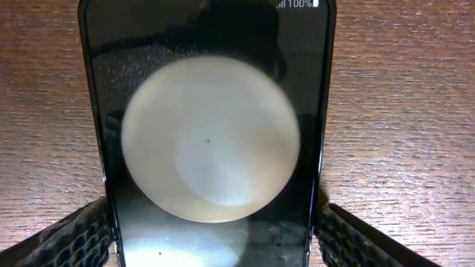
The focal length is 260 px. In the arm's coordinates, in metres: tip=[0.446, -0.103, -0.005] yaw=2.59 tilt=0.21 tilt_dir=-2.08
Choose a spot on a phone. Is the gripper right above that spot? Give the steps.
Phone: at (154, 24)
Spot straight below the gripper: (218, 215)
Gap right in the image ≈ -0.018 m
Gap up in the image ≈ 0.065 m
Image right, in the arm's axes = (cos(yaw), sin(yaw)) = (cos(2.59), sin(2.59)) = (-0.852, 0.524)
Image up, in the arm's axes = (-sin(yaw), cos(yaw)) = (-0.524, -0.852)
Move = gap right × image right + gap up × image up = -0.018 × (-0.852, 0.524) + 0.065 × (-0.524, -0.852) = (-0.019, -0.065) m
New position = tip + move = (0.446, -0.103) + (-0.019, -0.065) = (0.427, -0.168) m
Distance to move = √((-0.019)² + (-0.065)²) = 0.068 m
Lined up (within 0.02 m)? 0.068 ≥ 0.02, so no
